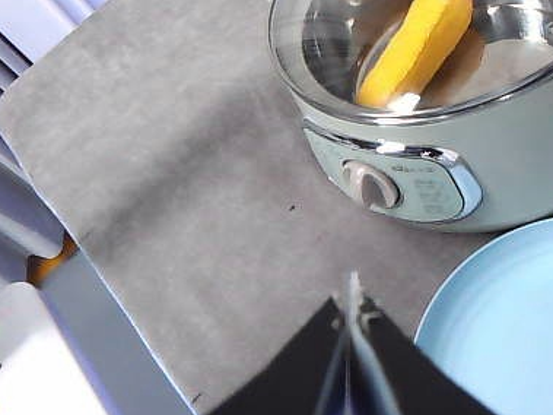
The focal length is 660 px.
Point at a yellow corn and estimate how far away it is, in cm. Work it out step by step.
Location: (437, 21)
Opposite edges: (394, 34), (441, 65)
Size in the image = sqrt((441 - 394)^2 + (65 - 34)^2) = 56 px
Physical size: about 4.0 cm
Distance from the camera = focal length * physical size / size in the image = 660 * 4.0 / 56 = 47.1 cm
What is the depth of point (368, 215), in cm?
49.5
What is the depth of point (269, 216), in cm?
53.2
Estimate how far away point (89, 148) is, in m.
0.678
